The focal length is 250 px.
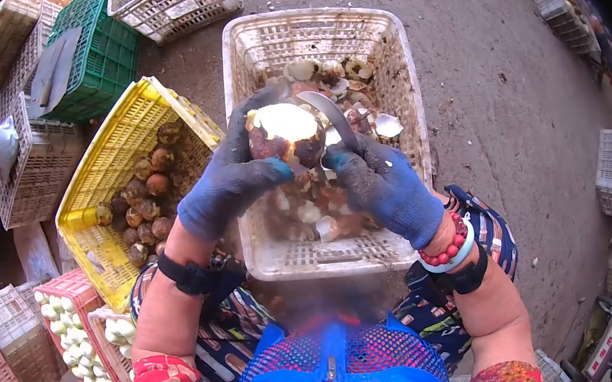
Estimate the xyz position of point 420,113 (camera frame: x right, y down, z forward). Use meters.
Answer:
(0.212, -0.149, 0.411)

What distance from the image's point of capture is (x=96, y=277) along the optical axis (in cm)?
46.5

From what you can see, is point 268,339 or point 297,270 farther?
point 297,270

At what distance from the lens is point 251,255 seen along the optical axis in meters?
0.43

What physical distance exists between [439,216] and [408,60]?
0.35m

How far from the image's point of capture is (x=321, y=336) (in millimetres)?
273

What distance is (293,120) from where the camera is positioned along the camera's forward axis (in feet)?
0.78

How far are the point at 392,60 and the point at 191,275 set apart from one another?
553mm

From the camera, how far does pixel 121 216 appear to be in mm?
646

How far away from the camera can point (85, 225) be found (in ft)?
1.80

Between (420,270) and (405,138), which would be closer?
(420,270)

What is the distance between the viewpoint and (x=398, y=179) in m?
0.22

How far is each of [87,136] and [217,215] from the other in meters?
0.94

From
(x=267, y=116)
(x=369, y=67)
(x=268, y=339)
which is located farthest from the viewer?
(x=369, y=67)

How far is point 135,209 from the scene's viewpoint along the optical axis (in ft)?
2.12

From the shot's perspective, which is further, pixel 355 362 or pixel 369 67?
pixel 369 67

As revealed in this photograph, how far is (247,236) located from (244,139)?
23.1 cm

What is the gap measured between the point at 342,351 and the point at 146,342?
9.17 inches

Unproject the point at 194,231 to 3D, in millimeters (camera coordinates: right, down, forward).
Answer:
(-115, 40, 236)

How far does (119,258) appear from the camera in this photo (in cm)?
59.1

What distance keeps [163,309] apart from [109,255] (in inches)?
21.82

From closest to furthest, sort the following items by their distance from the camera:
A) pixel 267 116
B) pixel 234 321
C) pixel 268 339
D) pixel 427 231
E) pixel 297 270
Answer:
pixel 427 231 < pixel 267 116 < pixel 268 339 < pixel 234 321 < pixel 297 270

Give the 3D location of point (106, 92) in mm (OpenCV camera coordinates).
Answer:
(-595, -336, 540)
